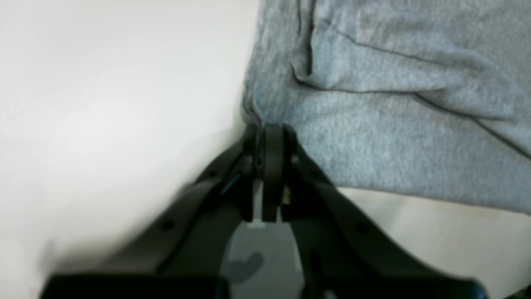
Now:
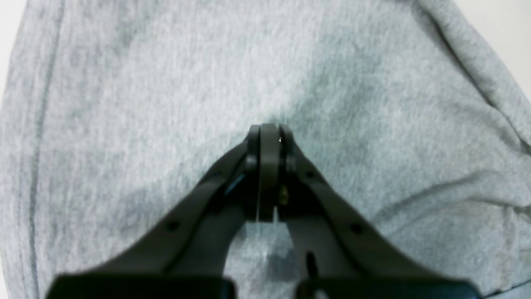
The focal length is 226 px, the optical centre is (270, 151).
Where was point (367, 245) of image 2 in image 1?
on the gripper
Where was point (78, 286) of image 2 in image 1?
on the gripper
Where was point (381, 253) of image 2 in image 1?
on the gripper
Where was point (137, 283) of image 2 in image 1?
on the gripper
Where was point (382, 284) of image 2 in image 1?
on the gripper
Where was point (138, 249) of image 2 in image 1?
on the gripper
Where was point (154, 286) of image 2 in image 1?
on the gripper
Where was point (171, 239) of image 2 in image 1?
on the gripper
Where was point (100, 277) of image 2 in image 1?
on the gripper
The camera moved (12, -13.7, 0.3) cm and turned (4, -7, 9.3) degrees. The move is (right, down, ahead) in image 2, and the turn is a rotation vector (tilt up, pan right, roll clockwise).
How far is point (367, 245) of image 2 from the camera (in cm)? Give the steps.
Match in image 1: it moves with the camera, so can't triangulate
Depth by eye ≈ 5.9 cm
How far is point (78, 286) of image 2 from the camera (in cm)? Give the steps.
Match in image 1: it moves with the camera, so can't triangulate
Depth by eye ≈ 3.9 cm
